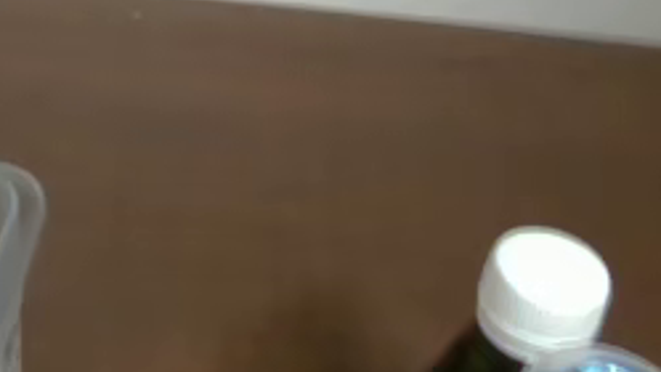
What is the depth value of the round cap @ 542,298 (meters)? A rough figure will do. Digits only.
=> 0.21
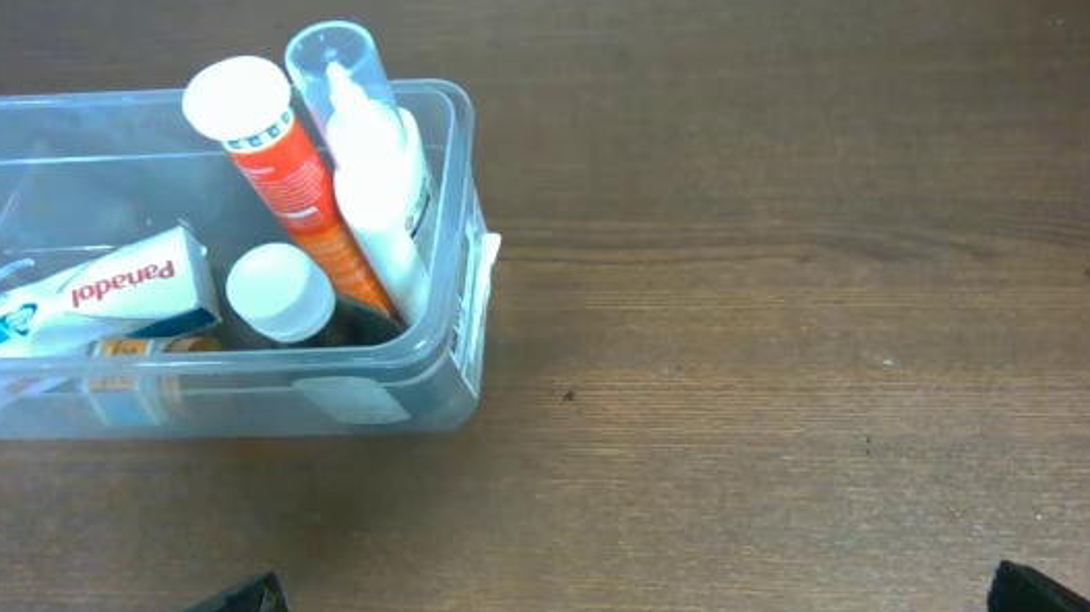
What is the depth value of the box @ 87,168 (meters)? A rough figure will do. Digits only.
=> 0.32
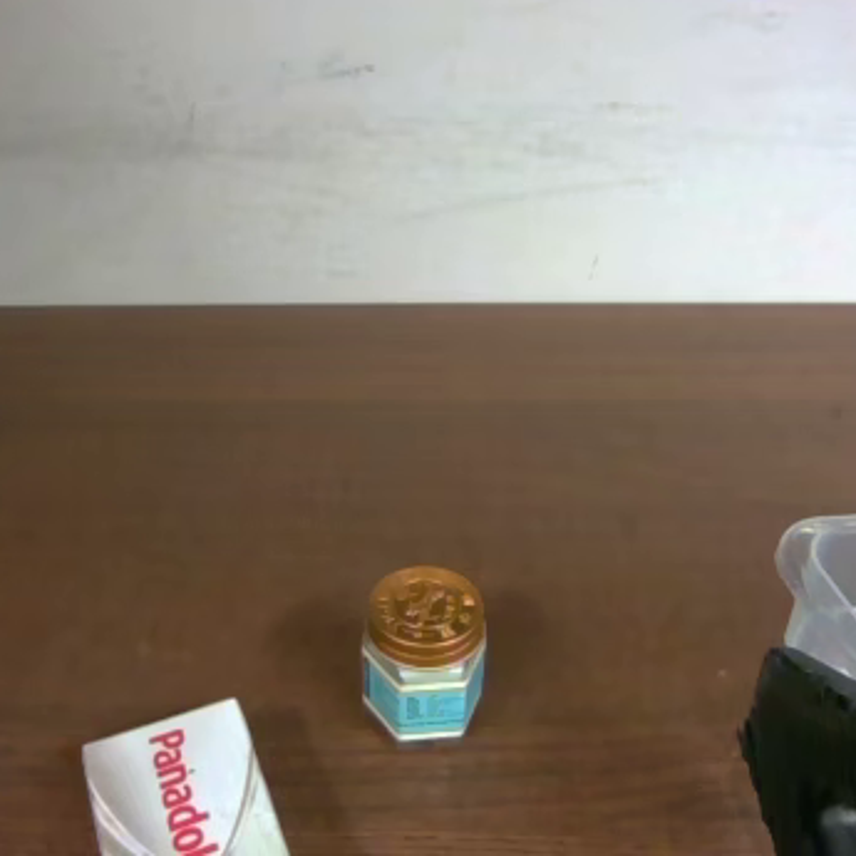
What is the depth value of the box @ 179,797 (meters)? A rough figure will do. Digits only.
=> 0.23
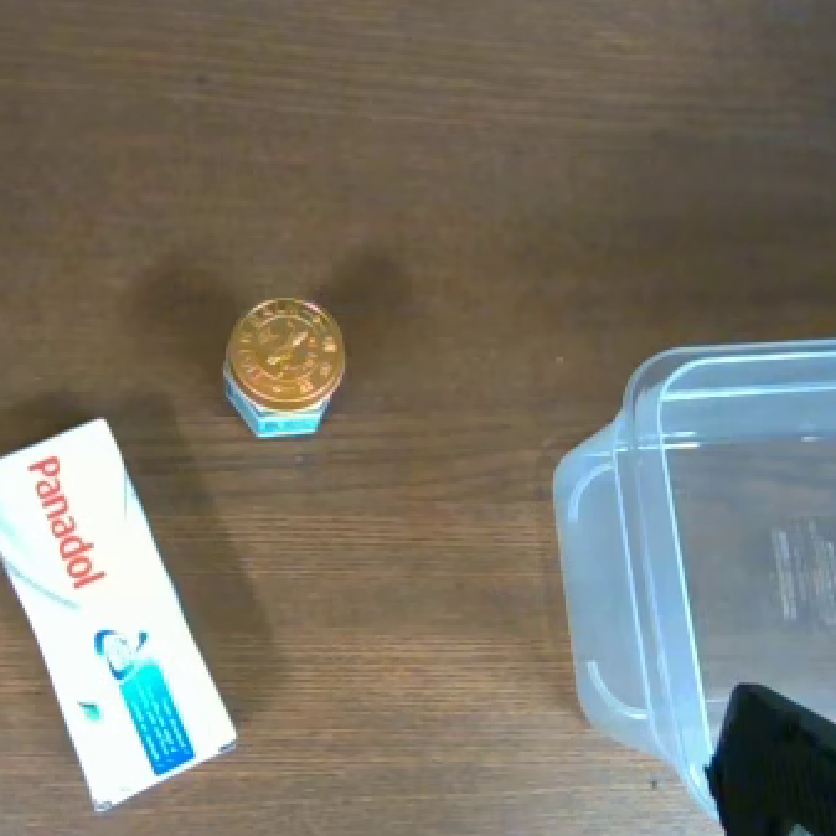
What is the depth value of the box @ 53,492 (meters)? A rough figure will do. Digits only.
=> 0.27
